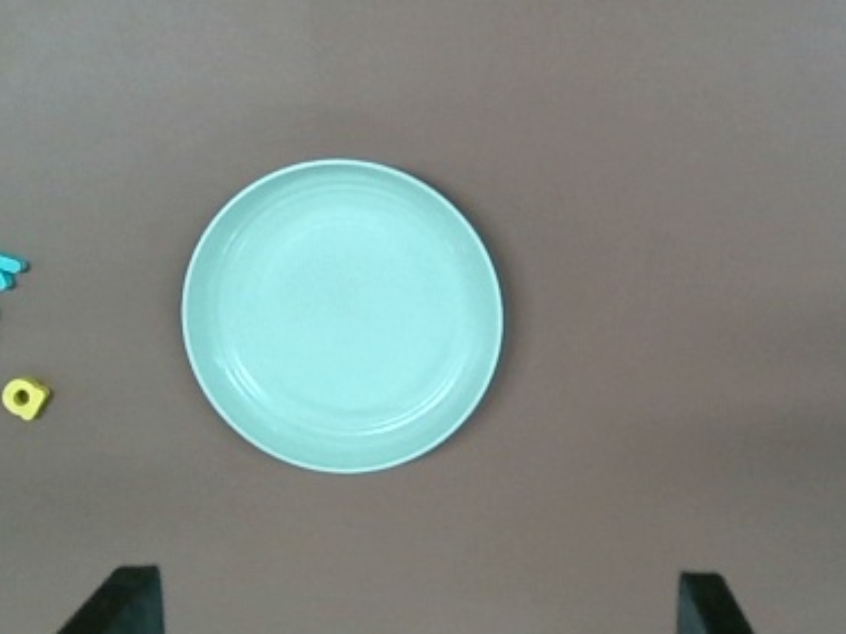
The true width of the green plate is 200 mm.
